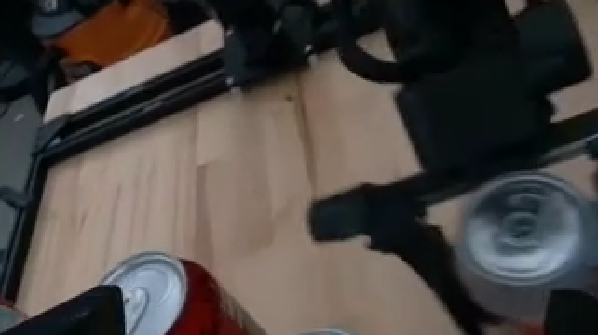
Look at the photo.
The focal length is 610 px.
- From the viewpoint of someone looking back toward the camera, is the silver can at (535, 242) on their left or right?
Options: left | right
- left
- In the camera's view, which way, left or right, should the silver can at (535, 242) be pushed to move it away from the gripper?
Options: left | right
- right
